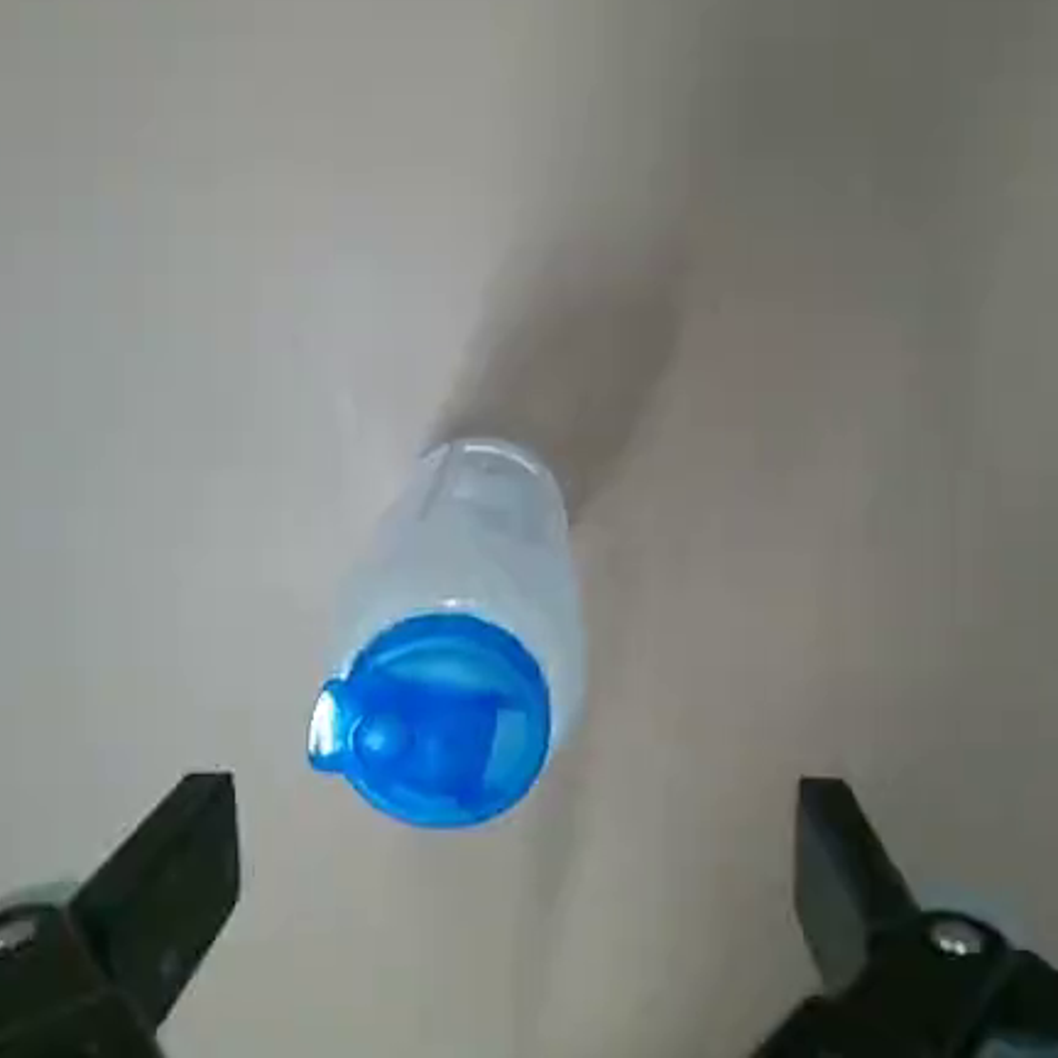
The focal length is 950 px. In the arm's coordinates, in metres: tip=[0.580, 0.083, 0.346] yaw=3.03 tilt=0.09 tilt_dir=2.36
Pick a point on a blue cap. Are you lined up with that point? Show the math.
Blue cap: pixel (434, 721)
Going straight down, the gripper lands at: (521, 470)
Error right in the image ~ -0.025 m
Error up in the image ~ -0.036 m
Image right, in the arm's axes = (cos(yaw), sin(yaw)) = (cos(3.03), sin(3.03)) = (-0.994, 0.111)
Image up, in the arm's axes = (-sin(yaw), cos(yaw)) = (-0.111, -0.994)
Move = error right * image right + error up * image up = -0.025 * (-0.994, 0.111) + (-0.036) * (-0.111, -0.994) = (0.029, 0.033) m
Target = tip + move = (0.580, 0.083) + (0.029, 0.033) = (0.609, 0.116) m
Length of the move = sqrt(0.029**2 + 0.033**2) = 0.044 m
Lined up (within 0.02 m)? 0.044 >= 0.02, so no
